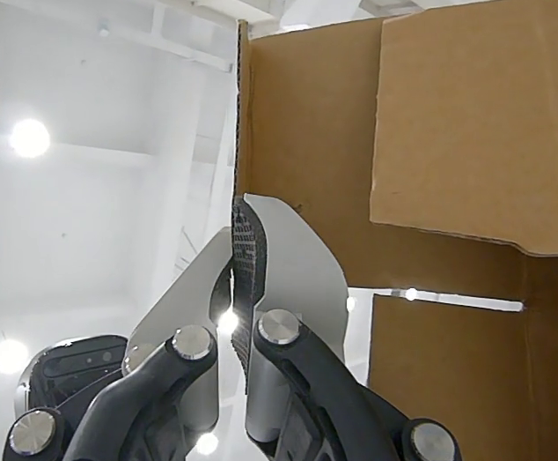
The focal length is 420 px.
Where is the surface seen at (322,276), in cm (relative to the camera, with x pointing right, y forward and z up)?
(1.0, 10.4, -1.1)

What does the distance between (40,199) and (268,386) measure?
12.199 ft

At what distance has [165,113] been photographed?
362.5cm

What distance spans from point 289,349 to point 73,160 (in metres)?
3.72

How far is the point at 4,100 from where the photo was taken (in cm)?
292.7

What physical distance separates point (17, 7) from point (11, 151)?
3.451 feet

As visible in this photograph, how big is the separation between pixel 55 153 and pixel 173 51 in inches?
50.99

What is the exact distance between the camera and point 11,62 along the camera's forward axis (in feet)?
9.50

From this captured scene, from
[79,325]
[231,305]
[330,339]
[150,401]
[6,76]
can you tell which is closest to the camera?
[150,401]

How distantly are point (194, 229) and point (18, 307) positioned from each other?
1567 millimetres

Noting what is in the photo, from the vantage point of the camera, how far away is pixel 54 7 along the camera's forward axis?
296.2 centimetres

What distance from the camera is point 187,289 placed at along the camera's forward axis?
104 millimetres

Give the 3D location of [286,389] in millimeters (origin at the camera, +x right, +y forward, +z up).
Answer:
(1, 85, -32)

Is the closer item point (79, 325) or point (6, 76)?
point (6, 76)

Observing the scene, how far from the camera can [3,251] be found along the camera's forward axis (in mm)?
3161

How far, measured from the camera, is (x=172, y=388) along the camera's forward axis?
0.08m

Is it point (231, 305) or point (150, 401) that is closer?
point (150, 401)

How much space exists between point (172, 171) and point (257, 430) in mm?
3743

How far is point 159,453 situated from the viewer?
7.8cm

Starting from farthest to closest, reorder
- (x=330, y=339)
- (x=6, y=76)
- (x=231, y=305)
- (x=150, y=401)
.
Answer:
(x=6, y=76) → (x=231, y=305) → (x=330, y=339) → (x=150, y=401)

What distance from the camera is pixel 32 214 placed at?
323.7 centimetres

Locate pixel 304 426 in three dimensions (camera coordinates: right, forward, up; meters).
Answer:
(0.004, 0.082, -0.037)

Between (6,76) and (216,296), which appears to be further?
(6,76)
